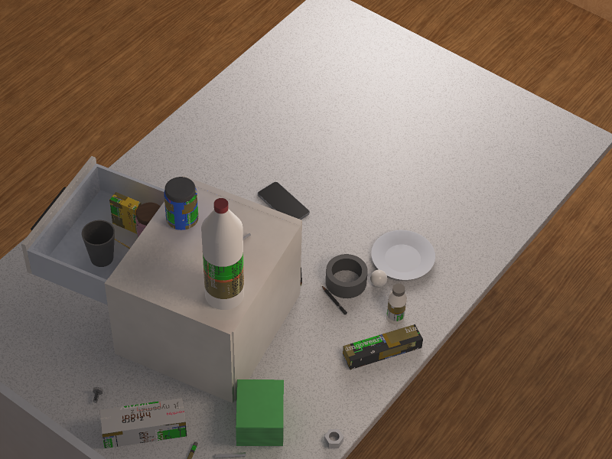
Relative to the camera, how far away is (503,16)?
5057mm

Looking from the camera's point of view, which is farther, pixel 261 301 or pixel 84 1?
pixel 84 1

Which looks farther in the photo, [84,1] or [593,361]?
[84,1]

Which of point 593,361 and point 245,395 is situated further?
point 593,361

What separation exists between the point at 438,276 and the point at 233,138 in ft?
2.354

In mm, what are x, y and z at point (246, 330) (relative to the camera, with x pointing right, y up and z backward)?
(-134, -230, -3084)

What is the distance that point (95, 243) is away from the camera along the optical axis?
3.272m

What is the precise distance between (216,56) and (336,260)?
5.464ft

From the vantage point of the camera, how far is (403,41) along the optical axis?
13.195ft

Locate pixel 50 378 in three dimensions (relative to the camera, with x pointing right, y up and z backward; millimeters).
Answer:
(-607, -354, -3234)

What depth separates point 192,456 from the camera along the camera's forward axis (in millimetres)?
3099

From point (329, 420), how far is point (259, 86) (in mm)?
1129

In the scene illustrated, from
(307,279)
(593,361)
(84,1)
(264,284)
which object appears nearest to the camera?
(264,284)

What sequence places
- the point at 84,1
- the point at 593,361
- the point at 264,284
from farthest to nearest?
the point at 84,1
the point at 593,361
the point at 264,284

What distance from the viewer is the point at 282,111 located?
12.548 ft

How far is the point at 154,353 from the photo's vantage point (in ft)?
10.480

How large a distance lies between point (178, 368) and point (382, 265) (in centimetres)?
60.8

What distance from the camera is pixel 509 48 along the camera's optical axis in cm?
494.4

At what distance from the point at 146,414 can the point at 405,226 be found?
887 mm

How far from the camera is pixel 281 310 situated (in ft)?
10.836

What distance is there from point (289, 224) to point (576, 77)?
2.010 meters

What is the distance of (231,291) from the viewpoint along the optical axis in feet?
9.789

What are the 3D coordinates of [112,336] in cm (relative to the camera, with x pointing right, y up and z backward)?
(-45.9, -25.5, -322.9)
